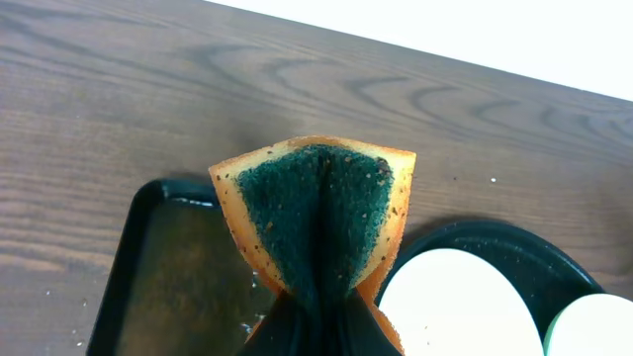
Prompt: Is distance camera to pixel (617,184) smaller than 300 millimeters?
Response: nope

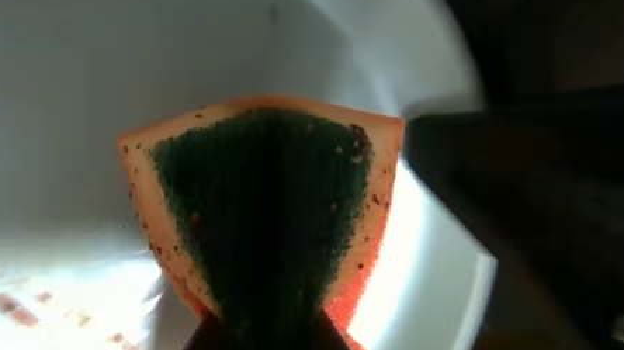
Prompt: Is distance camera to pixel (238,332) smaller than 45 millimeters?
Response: nope

